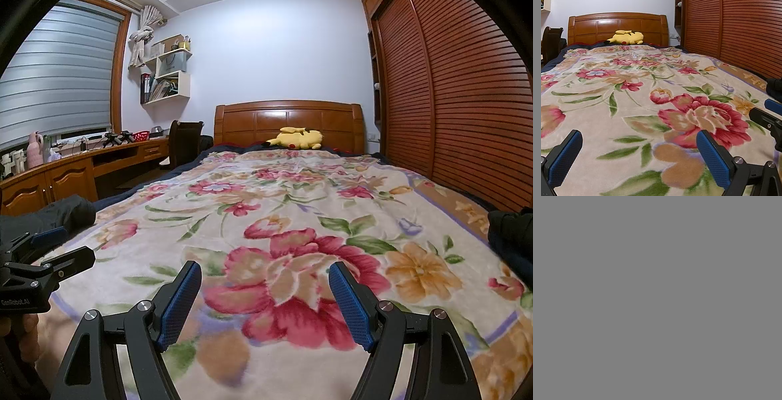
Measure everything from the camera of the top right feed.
- Looking at this photo, what's the depth of the spot at pixel (699, 0)? (Unit: m) Round it. Digits only.
= 1.18
- Which sits closer to the camera, the wooden headboard at (617, 28) or the slatted wardrobe at (741, 11), in this frame?
= slatted wardrobe
- Camera-to-yellow plush toy at (626, 37) range? (Unit: m) Round it. Digits only.
= 1.47
- Give me the depth of the floral blanket at (633, 82). (Unit: m) Round it. Digits only.
= 0.56
- Verify: the spot at pixel (666, 35) has smaller depth from the camera than the spot at pixel (677, 91). (Y/N)
= N.
- How far is the spot at pixel (658, 59) from me, looking through this camera? (Unit: m) Round it. Digits only.
= 0.99
- What's the z-distance of the spot at pixel (699, 42) from the camera? (Unit: m) Round it. Digits only.
= 1.34
- Out of the spot at pixel (579, 65) and the spot at pixel (634, 74), which is closer in?
= spot at pixel (634, 74)
